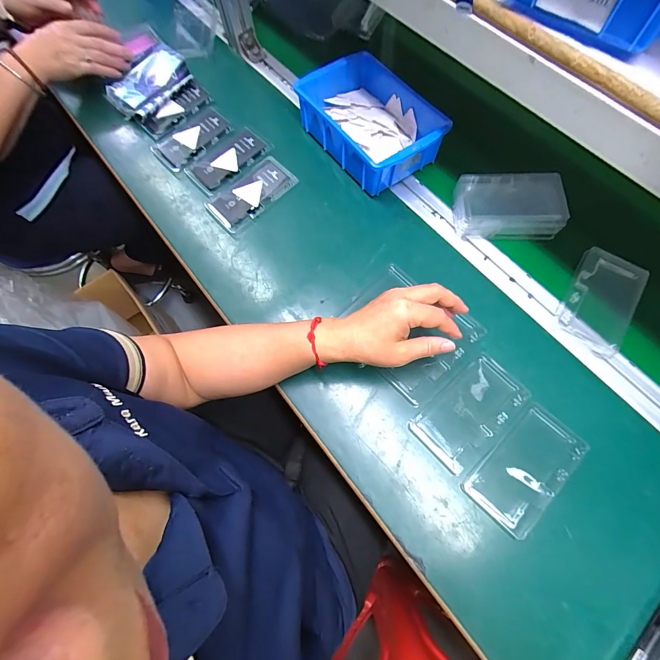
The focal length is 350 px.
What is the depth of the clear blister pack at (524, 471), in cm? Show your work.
Opposite edges: (563, 425), (489, 515)
Physical size ≈ 12.5 cm
Apparent size = √((563 - 489)² + (515 - 425)²) = 117 px
Distance = focal length · physical size / apparent size = 350 · 12.5 / 117 = 37.4 cm
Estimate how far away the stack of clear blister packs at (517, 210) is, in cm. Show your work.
Opposite edges: (452, 207), (568, 207)
Physical size ≈ 15.5 cm
Apparent size = 568 - 452 = 116 px
Distance = focal length · physical size / apparent size = 350 · 15.5 / 116 = 46.8 cm
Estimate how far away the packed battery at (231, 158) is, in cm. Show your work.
Opposite edges: (196, 183), (257, 136)
Physical size ≈ 11.9 cm
Apparent size = √((257 - 196)² + (183 - 136)²) = 77 px
Distance = focal length · physical size / apparent size = 350 · 11.9 / 77 = 54.1 cm
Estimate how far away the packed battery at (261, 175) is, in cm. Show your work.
Opposite edges: (217, 221), (283, 167)
Physical size ≈ 12.6 cm
Apparent size = √((283 - 217)² + (221 - 167)²) = 85 px
Distance = focal length · physical size / apparent size = 350 · 12.6 / 85 = 51.9 cm
